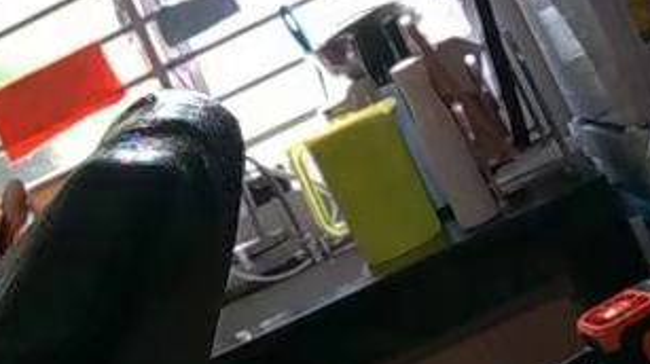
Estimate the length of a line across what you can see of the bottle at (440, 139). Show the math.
Real size ≈ 22.9 cm
Endpoints: (401, 62), (482, 223)
Size in pixels = √((482 − 401)² + (223 − 62)²) = 180 px
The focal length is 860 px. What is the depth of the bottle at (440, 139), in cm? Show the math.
Distance = focal length × real size ÷ size in pixels = 860 × 22.9 ÷ 180 = 109.4 cm
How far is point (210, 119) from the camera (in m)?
0.101
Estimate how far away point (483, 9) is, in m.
1.089
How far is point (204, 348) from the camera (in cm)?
8.7
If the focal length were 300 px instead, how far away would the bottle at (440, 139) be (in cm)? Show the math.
Distance = focal length × real size ÷ size in pixels = 300 × 22.9 ÷ 180 = 38.2 cm
